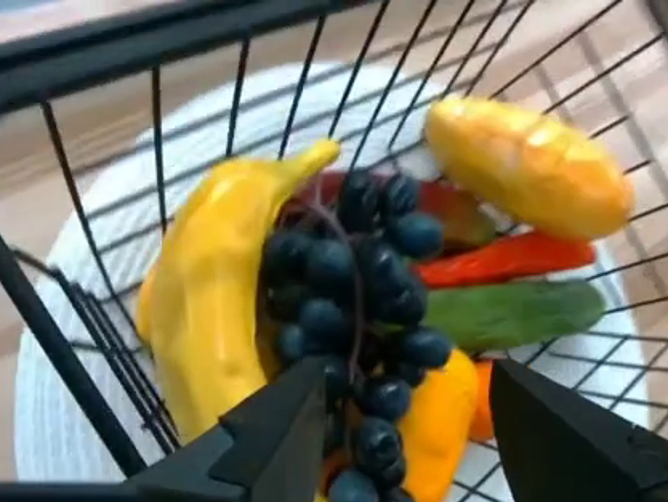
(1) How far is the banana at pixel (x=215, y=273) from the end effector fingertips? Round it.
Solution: 4 inches
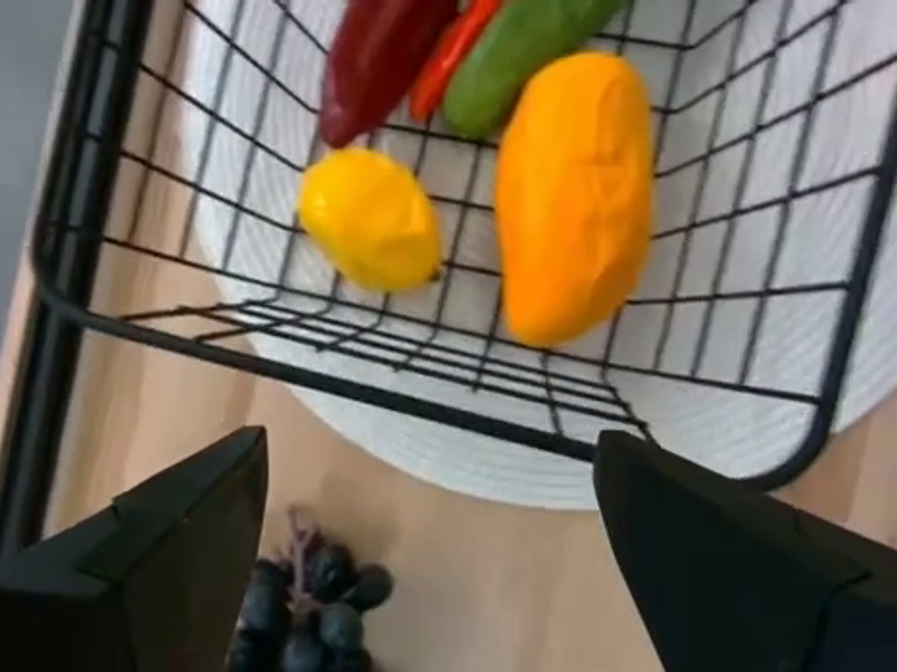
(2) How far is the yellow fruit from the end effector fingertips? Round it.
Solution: 6 inches
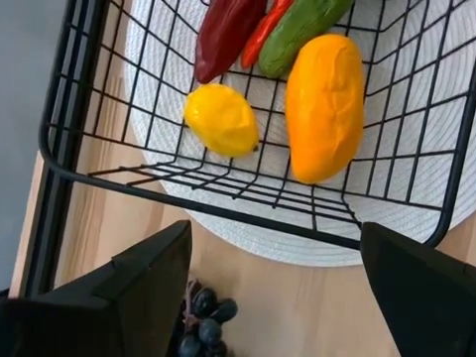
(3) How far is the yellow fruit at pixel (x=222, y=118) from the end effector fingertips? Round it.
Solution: 6 inches
